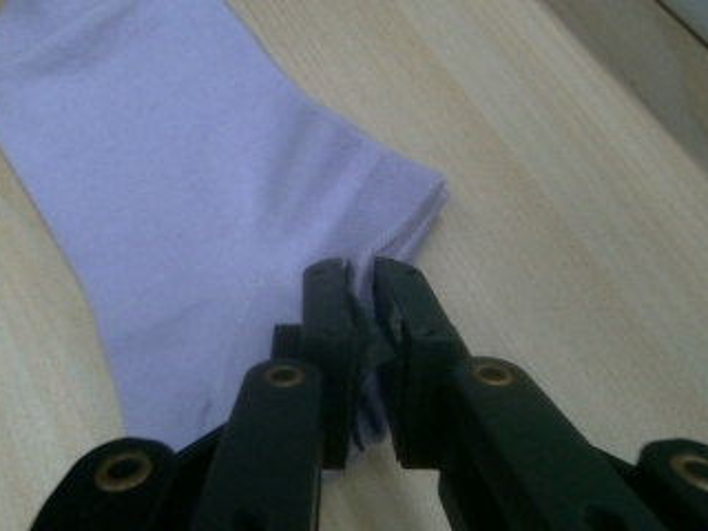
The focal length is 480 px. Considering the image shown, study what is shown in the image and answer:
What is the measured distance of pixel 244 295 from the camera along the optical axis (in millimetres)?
106

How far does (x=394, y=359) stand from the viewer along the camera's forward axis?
7.5 centimetres

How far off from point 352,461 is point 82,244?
0.093 metres

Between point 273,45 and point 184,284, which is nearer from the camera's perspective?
point 184,284

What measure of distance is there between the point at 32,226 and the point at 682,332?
7.06 inches

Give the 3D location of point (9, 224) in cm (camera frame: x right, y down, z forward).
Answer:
(-10.2, -1.2, 13.4)

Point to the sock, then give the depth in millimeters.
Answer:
(178, 189), 125 millimeters

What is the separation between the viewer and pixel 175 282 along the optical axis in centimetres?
11.1

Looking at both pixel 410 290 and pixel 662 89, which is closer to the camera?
pixel 410 290

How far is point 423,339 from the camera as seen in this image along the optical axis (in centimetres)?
7.0

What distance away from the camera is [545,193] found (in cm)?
13.9

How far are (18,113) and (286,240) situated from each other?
0.352ft

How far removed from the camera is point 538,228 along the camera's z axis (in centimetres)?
13.6

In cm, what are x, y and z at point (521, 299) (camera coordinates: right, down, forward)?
(4.3, 0.9, 12.9)

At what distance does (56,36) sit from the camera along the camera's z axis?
15.1 centimetres

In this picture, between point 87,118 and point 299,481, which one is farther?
point 87,118

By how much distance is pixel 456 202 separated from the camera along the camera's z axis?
0.453 ft

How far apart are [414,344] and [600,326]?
0.259 ft
